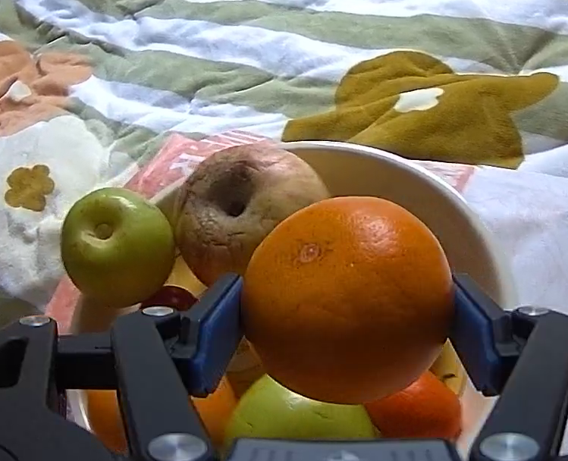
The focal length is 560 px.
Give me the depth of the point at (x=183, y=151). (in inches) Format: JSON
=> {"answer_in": 14.0}
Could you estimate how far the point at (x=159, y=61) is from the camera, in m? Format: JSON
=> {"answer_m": 0.770}
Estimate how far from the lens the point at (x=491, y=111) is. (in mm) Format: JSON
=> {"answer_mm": 549}
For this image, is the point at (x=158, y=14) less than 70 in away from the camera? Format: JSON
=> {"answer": true}
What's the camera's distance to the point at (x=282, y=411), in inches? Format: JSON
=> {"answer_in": 7.5}
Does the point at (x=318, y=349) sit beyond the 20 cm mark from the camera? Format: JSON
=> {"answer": false}
